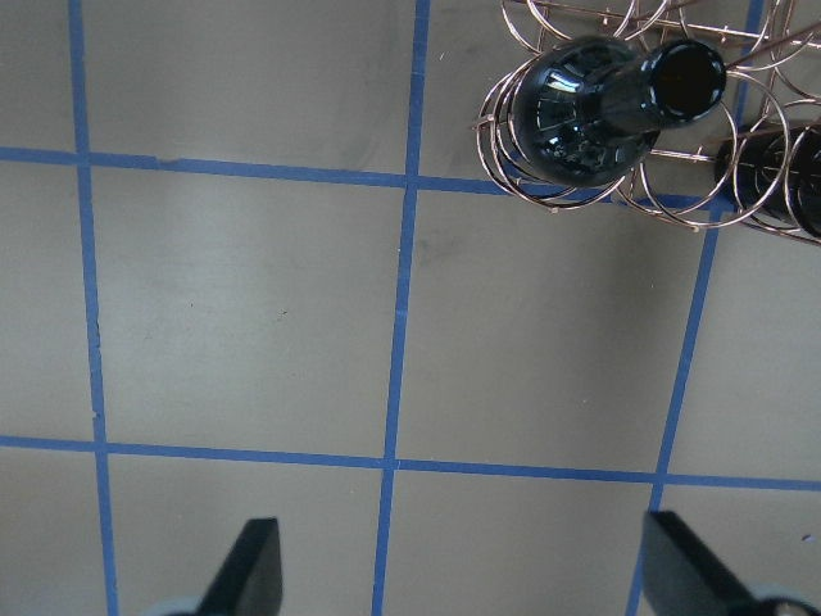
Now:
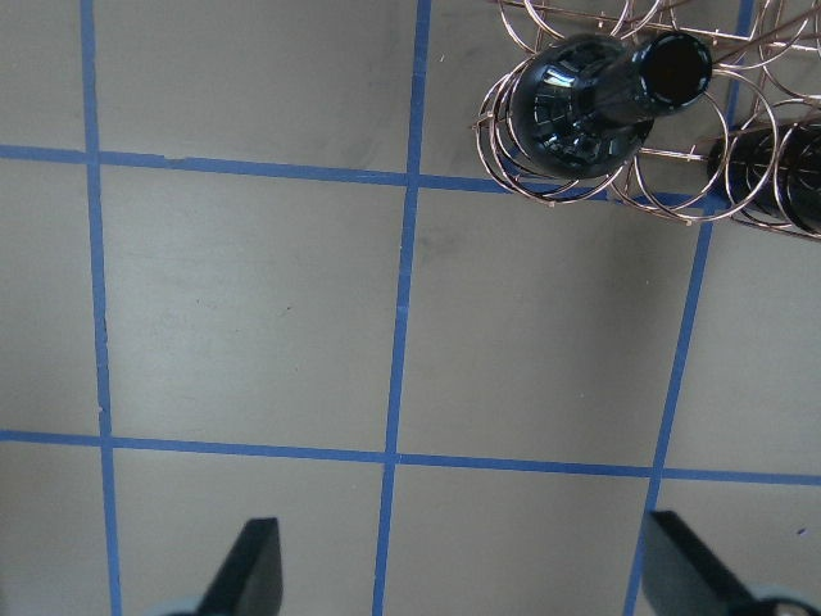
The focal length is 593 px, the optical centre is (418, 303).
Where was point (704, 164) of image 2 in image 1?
[712, 165]
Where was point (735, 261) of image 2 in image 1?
[742, 264]
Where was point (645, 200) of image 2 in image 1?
[650, 204]
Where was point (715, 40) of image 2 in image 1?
[723, 37]
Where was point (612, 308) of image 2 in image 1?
[616, 312]
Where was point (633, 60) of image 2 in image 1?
[642, 69]
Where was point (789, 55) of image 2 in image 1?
[800, 54]
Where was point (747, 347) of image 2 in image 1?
[753, 351]
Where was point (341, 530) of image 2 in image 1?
[340, 536]
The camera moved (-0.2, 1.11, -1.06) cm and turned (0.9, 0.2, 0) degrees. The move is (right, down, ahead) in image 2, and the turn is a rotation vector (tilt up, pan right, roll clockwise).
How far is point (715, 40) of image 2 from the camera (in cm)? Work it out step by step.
Same point in image 1: (723, 37)
Lens distortion: small
With the camera's turn undone = (723, 37) rotated by (-0.9, -0.2, 0) degrees = (718, 49)
Parallax in y = 49 - 40 = 9 px, too small to triangulate
Estimated depth ≈ 44.0 cm
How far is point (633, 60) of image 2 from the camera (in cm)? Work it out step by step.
Same point in image 1: (642, 69)
Lens distortion: small
With the camera's turn undone = (642, 69) rotated by (-0.9, -0.2, 0) degrees = (638, 80)
Parallax in y = 80 - 60 = 20 px
Pixels from centre = 80 - 303 = -223 px
Depth = (focal length × move down - pixels from centre × move ahead) / parallax = (593 × 1.11 - (-223) × (-1.06)) / 20 = (658.23 - 236.38) / 20 = 421.85 / 20 = 21.1 cm
